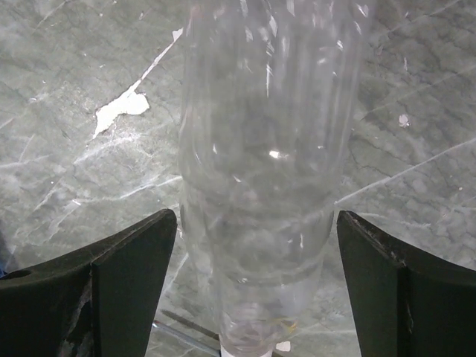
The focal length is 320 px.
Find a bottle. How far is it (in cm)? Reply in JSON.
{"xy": [275, 50], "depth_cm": 16.5}
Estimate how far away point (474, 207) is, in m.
0.193
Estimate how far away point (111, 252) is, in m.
0.093
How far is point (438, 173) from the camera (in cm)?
18.6
